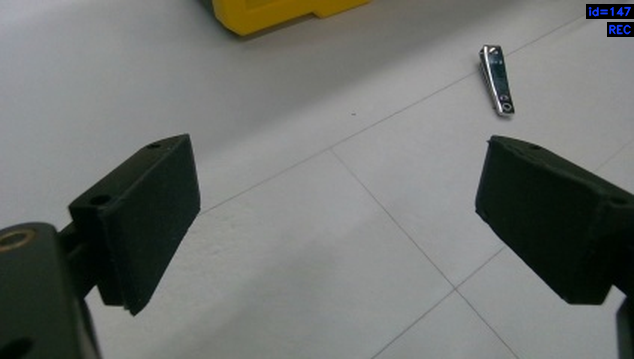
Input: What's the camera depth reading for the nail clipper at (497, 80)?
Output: approx. 204 millimeters
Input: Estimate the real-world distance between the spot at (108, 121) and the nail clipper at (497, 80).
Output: approx. 237 millimeters
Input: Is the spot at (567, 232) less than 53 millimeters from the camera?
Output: nope
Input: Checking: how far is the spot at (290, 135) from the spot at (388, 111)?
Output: approx. 61 millimeters
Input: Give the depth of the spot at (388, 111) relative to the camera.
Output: approx. 196 millimeters
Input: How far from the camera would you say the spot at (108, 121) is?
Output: approx. 186 millimeters
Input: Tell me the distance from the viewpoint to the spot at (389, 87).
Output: approx. 208 millimeters
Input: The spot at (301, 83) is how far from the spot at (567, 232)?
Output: approx. 171 millimeters
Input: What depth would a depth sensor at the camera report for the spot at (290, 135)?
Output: approx. 182 millimeters
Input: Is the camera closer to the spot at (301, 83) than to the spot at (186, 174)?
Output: nope
